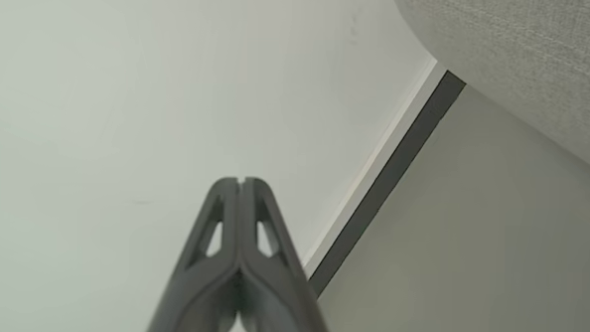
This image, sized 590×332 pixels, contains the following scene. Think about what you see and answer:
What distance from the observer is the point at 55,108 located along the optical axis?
0.635m

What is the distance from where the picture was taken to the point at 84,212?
0.724 m

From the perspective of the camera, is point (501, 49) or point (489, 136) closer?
point (501, 49)

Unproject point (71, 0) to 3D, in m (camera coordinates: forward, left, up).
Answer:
(0.575, 0.280, 0.208)

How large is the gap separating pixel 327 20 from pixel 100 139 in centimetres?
36.3

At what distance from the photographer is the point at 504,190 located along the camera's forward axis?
0.654 m

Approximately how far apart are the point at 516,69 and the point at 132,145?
1.795 ft

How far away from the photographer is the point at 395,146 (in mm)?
786

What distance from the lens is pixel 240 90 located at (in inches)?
27.07

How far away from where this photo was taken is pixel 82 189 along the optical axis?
70.3 centimetres

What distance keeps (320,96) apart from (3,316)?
0.654 meters

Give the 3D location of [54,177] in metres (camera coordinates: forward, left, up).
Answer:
(0.684, 0.358, -0.017)

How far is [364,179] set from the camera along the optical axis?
0.809 meters

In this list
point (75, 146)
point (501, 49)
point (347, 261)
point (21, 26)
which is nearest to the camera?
point (501, 49)

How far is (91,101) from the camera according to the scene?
2.111ft

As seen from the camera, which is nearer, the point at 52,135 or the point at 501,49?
the point at 501,49

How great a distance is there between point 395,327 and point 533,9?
1.928 ft

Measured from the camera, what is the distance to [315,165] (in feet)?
2.566

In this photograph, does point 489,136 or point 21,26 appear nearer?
point 21,26

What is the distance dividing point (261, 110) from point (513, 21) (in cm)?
47.7

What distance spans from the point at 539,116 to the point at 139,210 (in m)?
0.604

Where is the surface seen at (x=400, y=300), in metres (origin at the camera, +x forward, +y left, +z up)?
(0.747, -0.158, -0.203)

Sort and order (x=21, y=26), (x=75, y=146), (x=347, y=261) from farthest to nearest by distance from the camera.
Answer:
(x=347, y=261), (x=75, y=146), (x=21, y=26)
